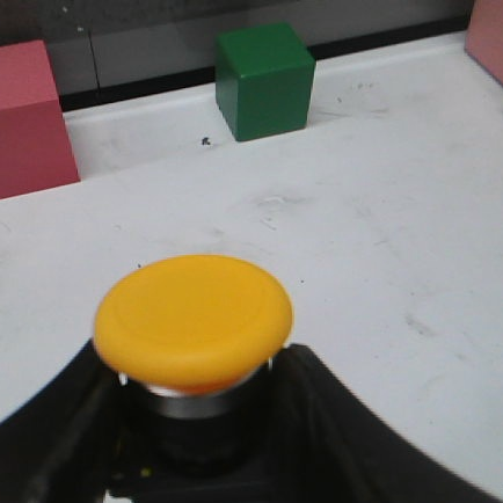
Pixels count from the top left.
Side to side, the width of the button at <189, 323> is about four centimetres.
